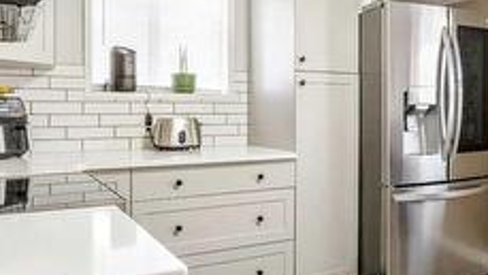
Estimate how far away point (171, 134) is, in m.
2.77
